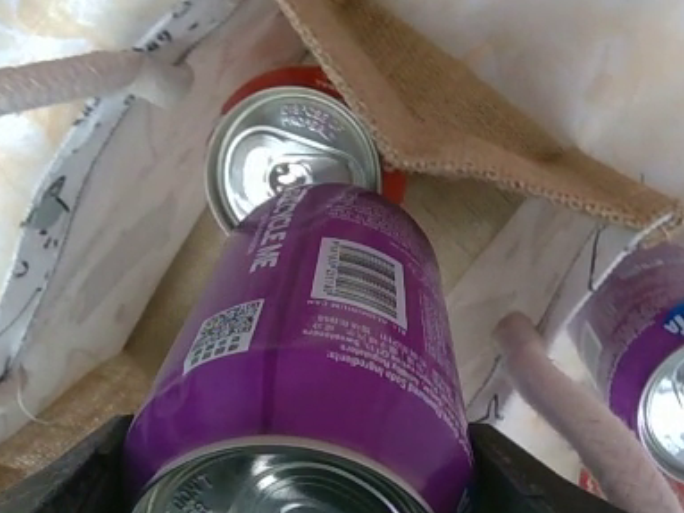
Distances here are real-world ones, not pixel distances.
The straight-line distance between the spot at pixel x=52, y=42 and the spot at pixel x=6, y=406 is 18.6 centimetres.
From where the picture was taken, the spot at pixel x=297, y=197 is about 17.9 centimetres away.
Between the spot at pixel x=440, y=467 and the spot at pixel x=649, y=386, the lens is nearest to the spot at pixel x=440, y=467.
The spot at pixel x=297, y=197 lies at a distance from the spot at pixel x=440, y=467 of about 8.9 centimetres.
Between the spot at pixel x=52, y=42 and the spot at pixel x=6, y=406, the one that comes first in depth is the spot at pixel x=6, y=406.
